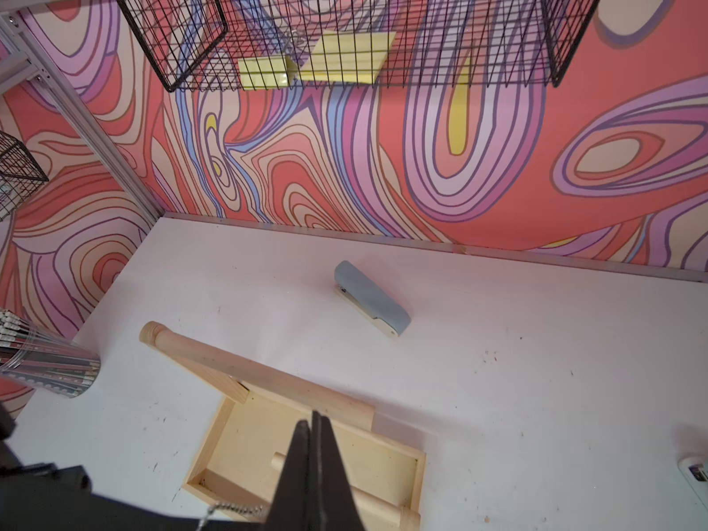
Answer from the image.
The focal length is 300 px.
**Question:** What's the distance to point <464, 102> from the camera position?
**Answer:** Approximately 44.6 cm

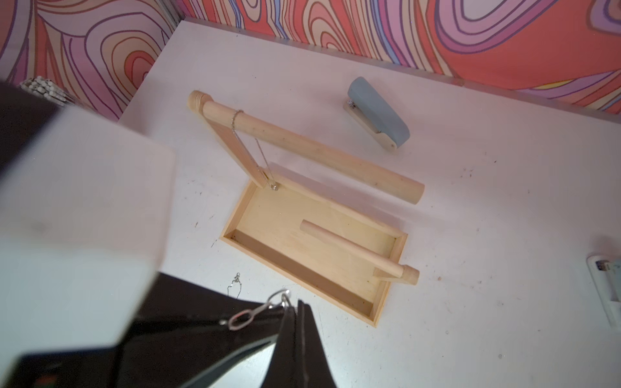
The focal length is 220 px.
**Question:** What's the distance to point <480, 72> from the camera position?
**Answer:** Approximately 47.4 cm

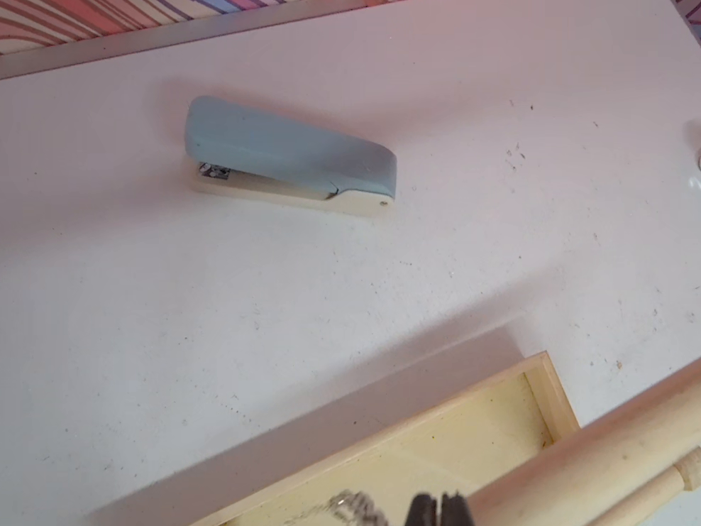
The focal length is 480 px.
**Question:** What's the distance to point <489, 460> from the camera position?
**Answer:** Approximately 34.3 cm

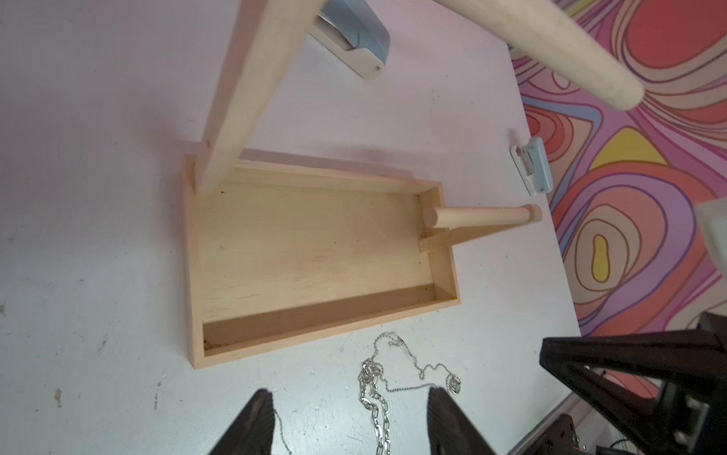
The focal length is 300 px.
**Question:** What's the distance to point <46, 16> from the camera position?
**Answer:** Approximately 22.2 cm

